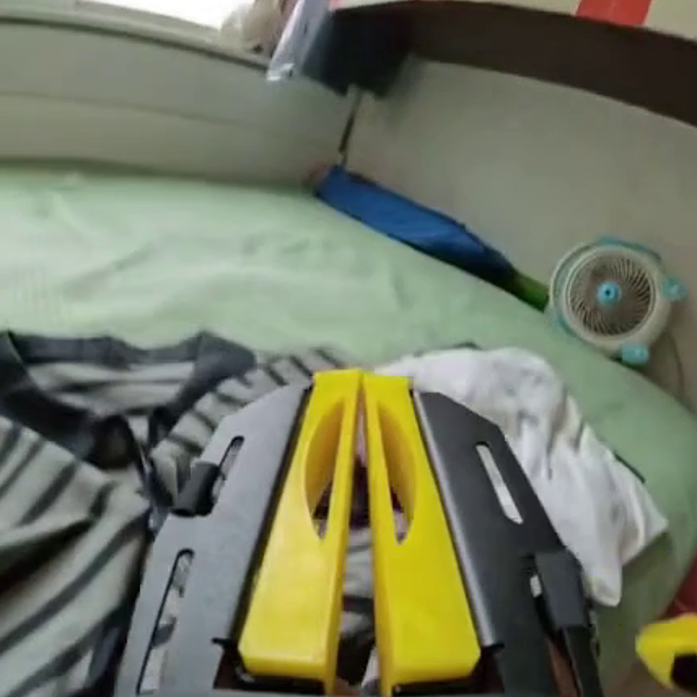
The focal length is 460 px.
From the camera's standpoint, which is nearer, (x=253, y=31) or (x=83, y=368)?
(x=83, y=368)

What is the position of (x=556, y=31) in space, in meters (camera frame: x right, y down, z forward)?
(0.476, -0.762, 0.880)

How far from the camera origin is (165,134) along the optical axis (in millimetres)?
1551

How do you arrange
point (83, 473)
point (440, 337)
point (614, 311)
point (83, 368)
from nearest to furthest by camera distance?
1. point (83, 473)
2. point (83, 368)
3. point (440, 337)
4. point (614, 311)

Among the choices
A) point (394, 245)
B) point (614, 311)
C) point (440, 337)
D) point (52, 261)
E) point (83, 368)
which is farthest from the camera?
point (394, 245)

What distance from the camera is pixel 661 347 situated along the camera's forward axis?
1.117 meters

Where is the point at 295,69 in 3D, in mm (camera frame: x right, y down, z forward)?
(-190, -988, 1462)

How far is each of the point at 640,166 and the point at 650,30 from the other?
0.589m

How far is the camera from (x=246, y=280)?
31.25 inches

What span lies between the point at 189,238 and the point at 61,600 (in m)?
0.818

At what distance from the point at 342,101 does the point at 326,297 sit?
59.37 inches

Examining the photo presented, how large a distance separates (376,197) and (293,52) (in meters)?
0.604

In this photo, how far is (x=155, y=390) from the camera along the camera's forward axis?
434 mm

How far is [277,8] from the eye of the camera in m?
1.603

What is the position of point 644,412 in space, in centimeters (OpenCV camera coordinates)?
(60.8, 12.0, 81.6)

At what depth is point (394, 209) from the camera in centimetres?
155.3

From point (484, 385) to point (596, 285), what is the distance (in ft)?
2.573

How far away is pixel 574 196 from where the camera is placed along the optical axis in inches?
51.04

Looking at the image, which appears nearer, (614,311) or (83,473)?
(83,473)

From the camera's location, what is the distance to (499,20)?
3.165ft

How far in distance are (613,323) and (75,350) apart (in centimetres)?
116.8

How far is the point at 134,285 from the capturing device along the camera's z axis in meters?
0.660
